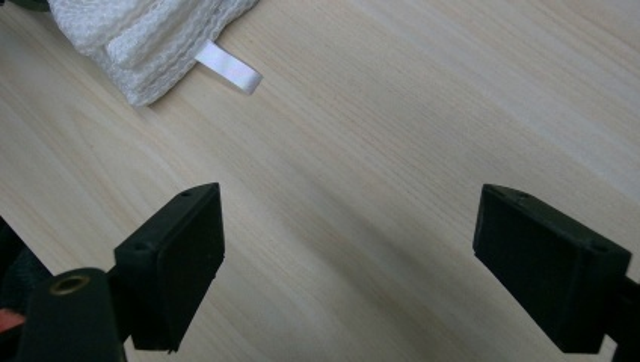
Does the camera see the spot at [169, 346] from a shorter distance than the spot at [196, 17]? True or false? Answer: True
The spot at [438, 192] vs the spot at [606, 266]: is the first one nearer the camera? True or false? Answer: False
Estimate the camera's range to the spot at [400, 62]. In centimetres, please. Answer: Around 14.2cm.
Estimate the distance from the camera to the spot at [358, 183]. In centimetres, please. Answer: Approximately 14.1cm.
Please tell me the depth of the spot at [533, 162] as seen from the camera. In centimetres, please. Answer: The spot at [533, 162] sits about 13.0cm away.
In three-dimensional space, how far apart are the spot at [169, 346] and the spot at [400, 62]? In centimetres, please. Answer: My estimate is 13.1cm.
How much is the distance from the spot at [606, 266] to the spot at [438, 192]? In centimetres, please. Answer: Just about 7.5cm.
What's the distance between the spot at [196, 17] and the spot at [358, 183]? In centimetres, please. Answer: ~10.1cm
